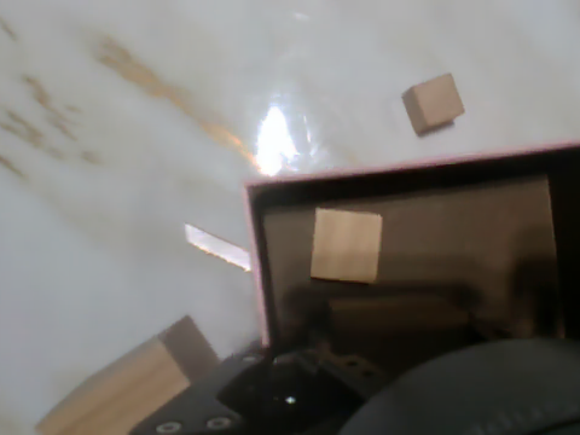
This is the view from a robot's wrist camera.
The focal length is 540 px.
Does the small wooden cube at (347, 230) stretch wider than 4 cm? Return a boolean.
False
